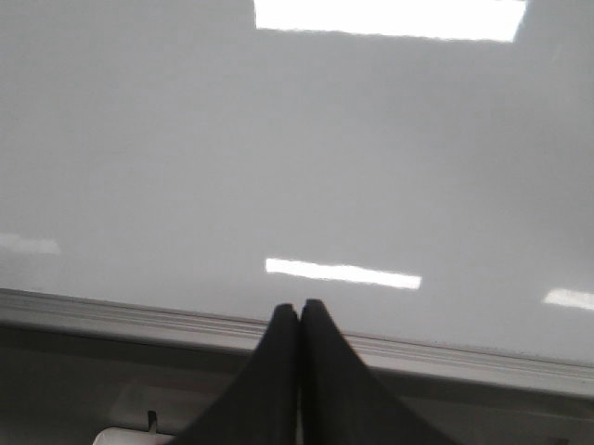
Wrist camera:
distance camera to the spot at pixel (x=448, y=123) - 28.5 cm
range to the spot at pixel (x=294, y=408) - 7.3 cm
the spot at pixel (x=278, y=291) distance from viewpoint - 26.9 cm
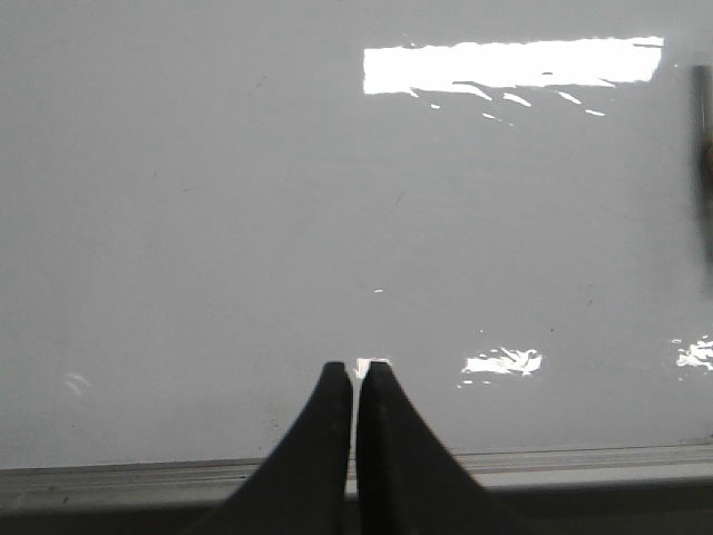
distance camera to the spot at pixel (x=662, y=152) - 29.4 cm
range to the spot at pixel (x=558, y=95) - 29.9 cm
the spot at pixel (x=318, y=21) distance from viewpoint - 29.9 cm
